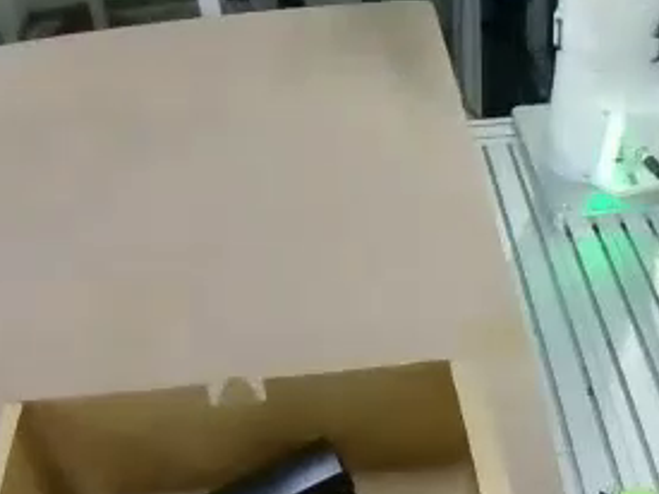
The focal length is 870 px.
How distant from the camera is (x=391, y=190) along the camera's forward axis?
27.70 inches

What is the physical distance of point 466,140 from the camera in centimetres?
77.2

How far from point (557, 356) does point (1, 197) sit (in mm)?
508

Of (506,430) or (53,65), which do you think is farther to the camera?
(53,65)

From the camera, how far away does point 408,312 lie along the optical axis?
585 millimetres

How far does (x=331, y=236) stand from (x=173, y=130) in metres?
0.22

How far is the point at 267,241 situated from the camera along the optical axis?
654mm

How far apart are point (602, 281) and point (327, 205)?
0.31 metres

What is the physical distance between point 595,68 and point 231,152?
1.433ft

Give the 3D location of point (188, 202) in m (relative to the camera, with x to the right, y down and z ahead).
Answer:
(-0.114, -0.036, 0.695)

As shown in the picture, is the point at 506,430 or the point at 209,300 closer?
the point at 506,430

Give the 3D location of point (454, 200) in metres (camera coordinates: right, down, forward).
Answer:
(0.100, -0.038, 0.694)

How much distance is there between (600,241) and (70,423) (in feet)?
2.04

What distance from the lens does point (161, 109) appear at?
0.83m

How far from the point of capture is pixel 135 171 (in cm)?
73.6

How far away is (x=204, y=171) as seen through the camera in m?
0.73

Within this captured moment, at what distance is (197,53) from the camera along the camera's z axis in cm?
93.1

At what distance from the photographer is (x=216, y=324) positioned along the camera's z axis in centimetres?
57.9

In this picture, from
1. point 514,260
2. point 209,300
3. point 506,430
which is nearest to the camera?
point 506,430

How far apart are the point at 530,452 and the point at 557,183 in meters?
0.53

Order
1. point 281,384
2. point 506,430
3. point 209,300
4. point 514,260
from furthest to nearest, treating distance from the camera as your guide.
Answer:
point 514,260 > point 209,300 > point 506,430 > point 281,384

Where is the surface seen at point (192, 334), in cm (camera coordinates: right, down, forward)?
(-9.1, 5.8, 57.1)
